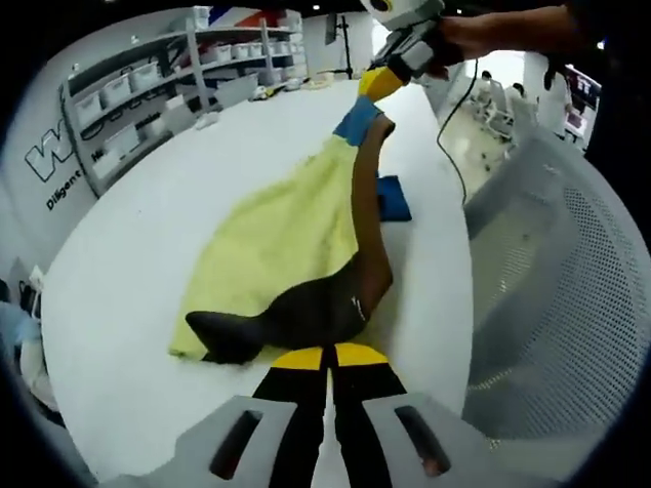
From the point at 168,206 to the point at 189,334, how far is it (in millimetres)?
288

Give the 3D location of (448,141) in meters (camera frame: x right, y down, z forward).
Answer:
(1.514, -1.264, 2.173)

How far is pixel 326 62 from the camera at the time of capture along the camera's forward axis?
3620mm

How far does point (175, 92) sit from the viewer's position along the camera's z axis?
5.930 ft

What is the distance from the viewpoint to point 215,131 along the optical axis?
67.0cm

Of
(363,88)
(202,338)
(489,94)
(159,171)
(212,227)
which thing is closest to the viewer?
(202,338)

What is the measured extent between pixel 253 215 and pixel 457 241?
0.242 m

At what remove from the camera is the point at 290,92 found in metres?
1.125

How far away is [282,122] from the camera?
0.593 meters

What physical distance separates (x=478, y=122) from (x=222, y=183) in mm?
4585

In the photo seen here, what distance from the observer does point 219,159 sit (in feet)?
1.457

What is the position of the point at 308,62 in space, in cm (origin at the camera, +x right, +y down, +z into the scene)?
(-42.8, -415.2, 368.7)

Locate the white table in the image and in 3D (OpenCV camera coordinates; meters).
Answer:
[153,224], at (-0.312, -0.036, 0.303)

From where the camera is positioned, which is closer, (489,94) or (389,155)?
(389,155)

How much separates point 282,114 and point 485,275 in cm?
77.8

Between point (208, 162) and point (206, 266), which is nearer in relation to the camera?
point (206, 266)

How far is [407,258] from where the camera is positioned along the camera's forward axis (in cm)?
21.0

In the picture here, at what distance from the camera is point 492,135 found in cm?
247.4

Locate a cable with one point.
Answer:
(439, 136)
